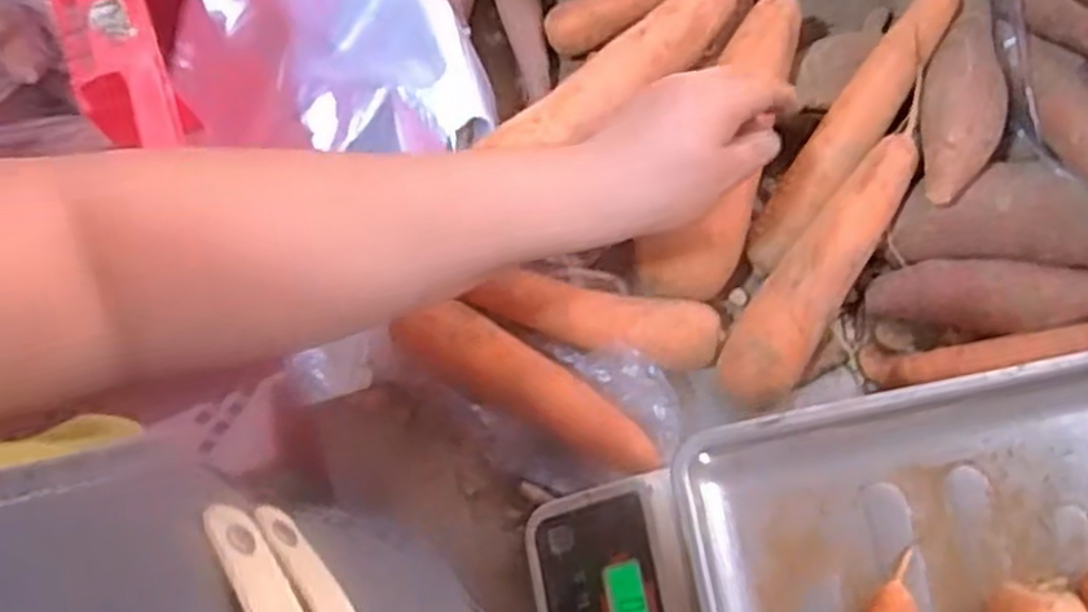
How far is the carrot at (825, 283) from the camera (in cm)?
52.1
